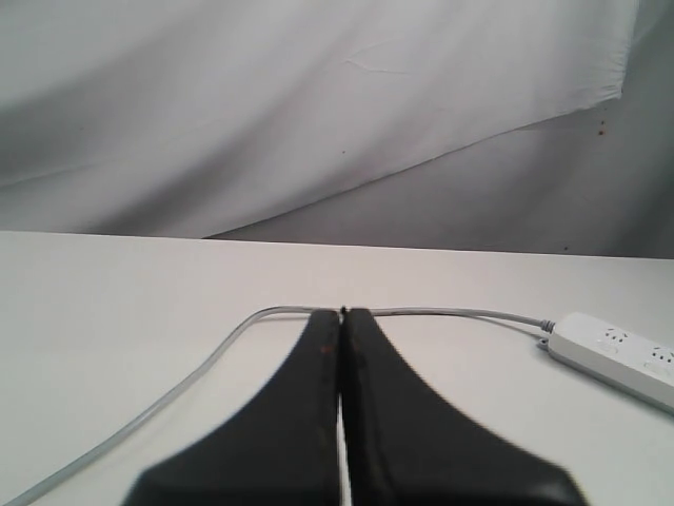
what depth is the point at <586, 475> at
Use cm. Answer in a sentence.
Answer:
The estimated depth of the point at <586, 475> from the camera is 38.4 centimetres.
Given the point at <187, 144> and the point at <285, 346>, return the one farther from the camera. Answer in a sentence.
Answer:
Comparing how far the point at <187, 144> and the point at <285, 346> are from the camera, the farther is the point at <187, 144>.
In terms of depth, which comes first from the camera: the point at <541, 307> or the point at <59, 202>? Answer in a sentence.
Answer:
Measured from the camera, the closer of the point at <541, 307> and the point at <59, 202> is the point at <541, 307>.
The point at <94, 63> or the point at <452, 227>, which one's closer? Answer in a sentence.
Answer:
For the point at <452, 227> versus the point at <94, 63>, closer to the camera is the point at <94, 63>.
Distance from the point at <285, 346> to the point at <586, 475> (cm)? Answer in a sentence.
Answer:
The Euclidean distance from the point at <586, 475> to the point at <285, 346> measures 26.3 centimetres.
